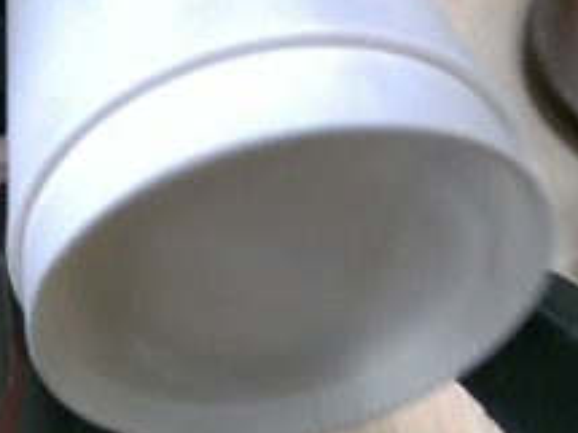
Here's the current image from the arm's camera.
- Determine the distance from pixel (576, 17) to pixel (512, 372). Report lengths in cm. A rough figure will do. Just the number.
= 15
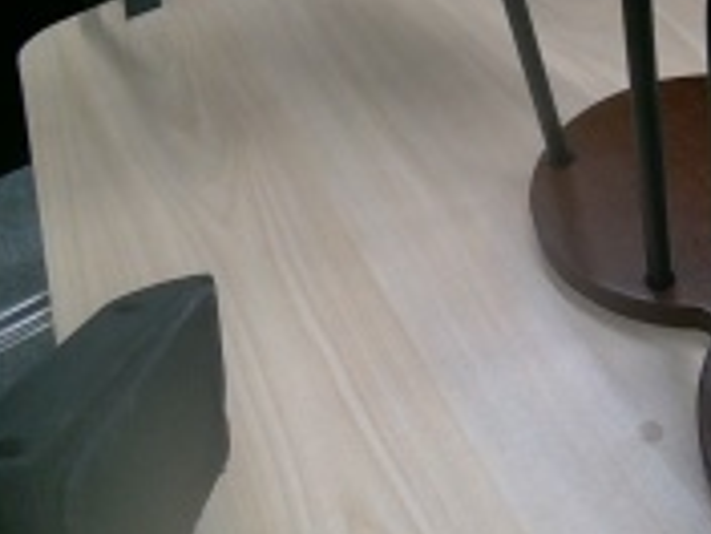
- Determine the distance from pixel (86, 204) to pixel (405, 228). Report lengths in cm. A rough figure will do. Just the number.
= 15
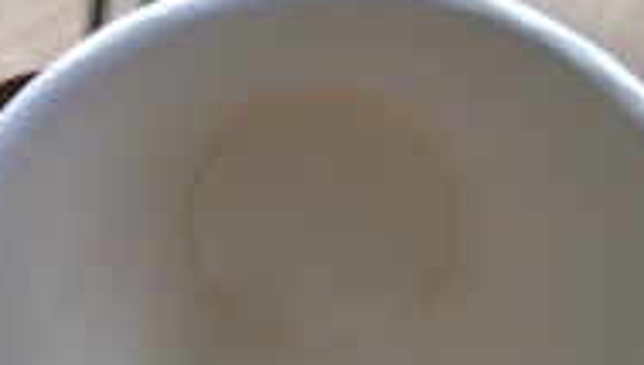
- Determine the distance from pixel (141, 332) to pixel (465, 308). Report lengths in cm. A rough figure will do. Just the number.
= 5
